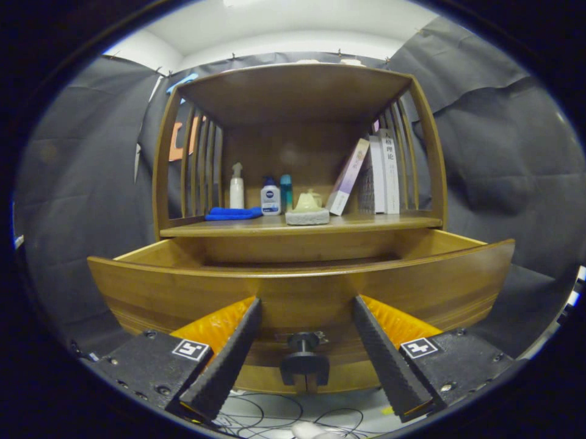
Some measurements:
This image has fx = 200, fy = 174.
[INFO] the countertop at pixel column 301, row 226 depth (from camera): 311 mm
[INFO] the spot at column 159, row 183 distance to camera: 297 mm
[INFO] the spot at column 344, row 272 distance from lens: 137 mm
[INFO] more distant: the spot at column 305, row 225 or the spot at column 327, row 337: the spot at column 305, row 225
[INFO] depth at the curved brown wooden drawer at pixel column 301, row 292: 139 mm
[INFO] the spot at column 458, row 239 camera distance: 225 mm
